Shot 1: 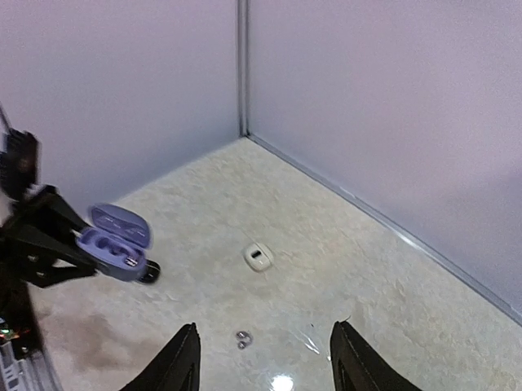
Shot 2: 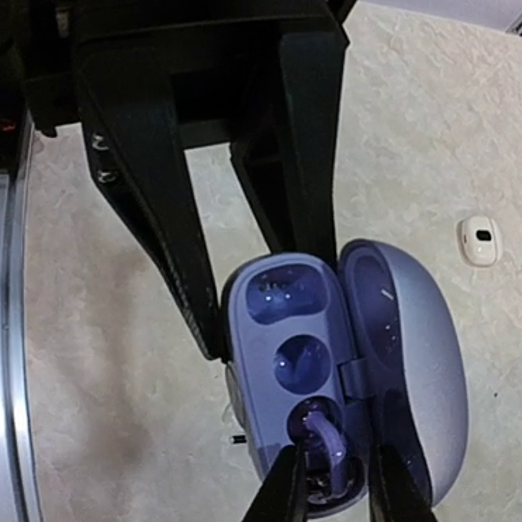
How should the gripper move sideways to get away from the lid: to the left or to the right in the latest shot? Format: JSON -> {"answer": "left"}
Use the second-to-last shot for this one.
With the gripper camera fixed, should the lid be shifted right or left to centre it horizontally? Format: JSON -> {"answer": "right"}
